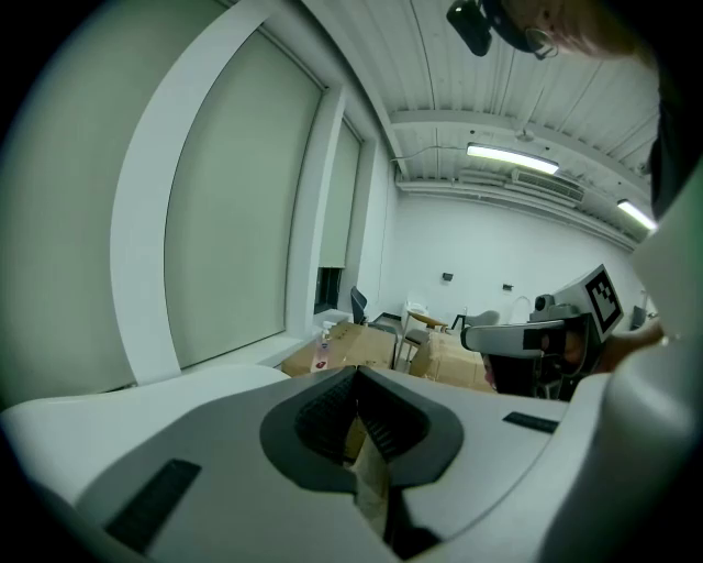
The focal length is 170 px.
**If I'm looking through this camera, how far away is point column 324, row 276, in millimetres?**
~2063 mm

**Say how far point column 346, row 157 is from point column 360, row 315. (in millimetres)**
~1673 mm

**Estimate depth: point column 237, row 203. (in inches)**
~30.0 in

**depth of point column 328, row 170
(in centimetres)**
~110.4 cm

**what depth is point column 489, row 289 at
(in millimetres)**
~2534 mm

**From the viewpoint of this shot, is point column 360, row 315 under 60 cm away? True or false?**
false

